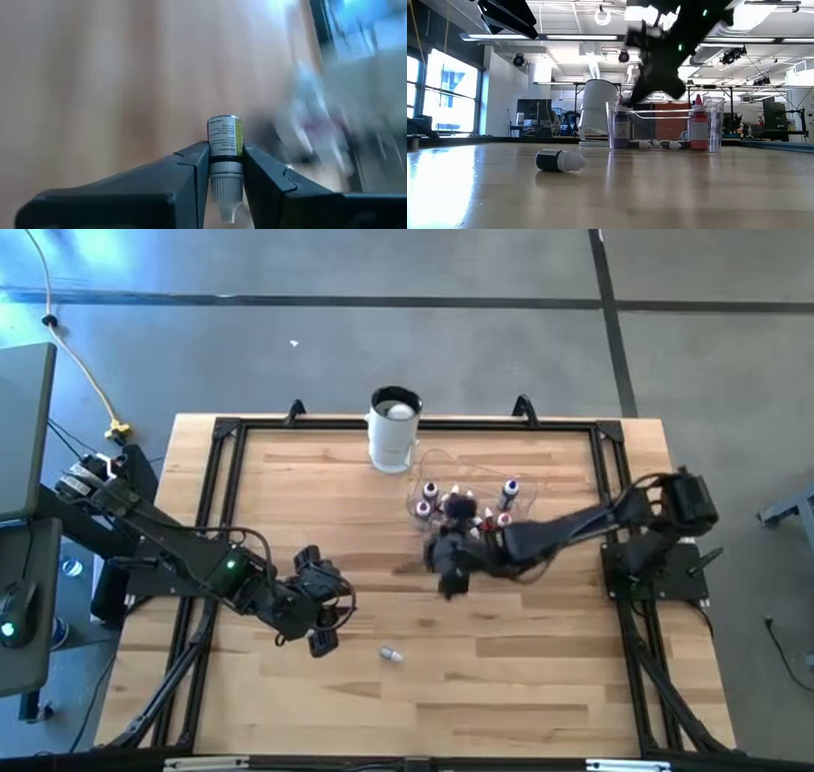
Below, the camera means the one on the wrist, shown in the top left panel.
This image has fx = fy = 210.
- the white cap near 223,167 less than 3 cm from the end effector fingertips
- yes
